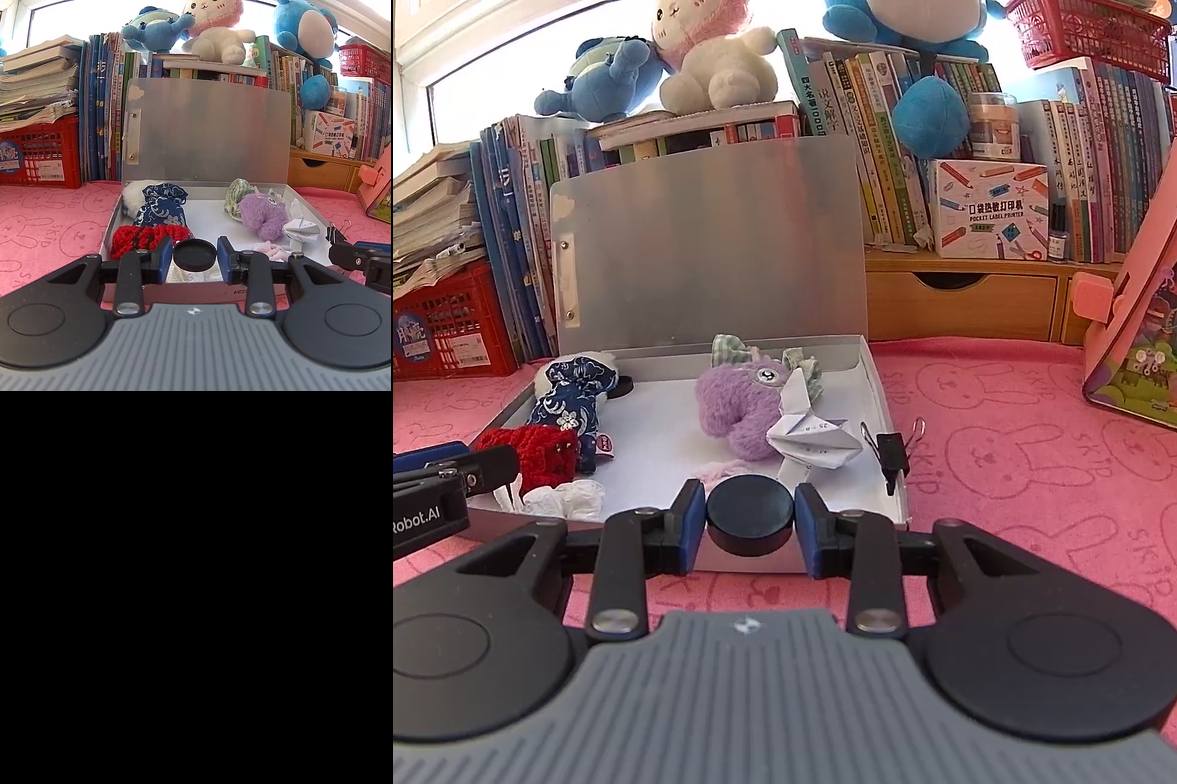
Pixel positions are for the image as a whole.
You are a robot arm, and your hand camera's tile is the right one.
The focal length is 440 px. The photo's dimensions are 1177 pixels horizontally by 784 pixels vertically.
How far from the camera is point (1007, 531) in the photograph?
0.227m

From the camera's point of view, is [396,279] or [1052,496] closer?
[1052,496]

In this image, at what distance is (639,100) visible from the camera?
1.396 ft

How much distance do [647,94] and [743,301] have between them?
29.8 cm

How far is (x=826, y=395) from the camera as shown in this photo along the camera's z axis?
14.31 inches

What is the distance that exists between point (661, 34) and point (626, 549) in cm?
57.0

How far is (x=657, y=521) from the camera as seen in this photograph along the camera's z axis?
9.8 cm

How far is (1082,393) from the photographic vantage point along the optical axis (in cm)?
32.2

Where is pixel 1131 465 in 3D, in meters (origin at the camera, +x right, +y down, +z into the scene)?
(0.254, 0.054, 0.253)

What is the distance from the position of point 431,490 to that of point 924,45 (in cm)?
54.7

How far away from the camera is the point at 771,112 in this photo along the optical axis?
36.2 cm

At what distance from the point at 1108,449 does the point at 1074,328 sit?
171mm

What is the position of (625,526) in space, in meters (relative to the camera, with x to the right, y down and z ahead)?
(-0.032, 0.028, 0.086)

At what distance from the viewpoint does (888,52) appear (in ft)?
1.179

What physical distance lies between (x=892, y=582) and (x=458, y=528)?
139mm

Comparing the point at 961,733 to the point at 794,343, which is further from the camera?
the point at 794,343

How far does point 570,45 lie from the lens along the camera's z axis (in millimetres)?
483

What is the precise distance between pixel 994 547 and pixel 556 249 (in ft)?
1.539

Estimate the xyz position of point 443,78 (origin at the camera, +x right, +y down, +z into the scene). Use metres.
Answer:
(-0.621, -0.590, 0.492)

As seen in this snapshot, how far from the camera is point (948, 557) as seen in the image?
0.077 meters

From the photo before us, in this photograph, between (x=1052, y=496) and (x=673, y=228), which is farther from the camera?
(x=673, y=228)

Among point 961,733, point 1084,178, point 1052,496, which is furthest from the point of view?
point 1084,178

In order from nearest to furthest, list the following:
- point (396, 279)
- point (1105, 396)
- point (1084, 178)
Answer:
point (1105, 396)
point (1084, 178)
point (396, 279)
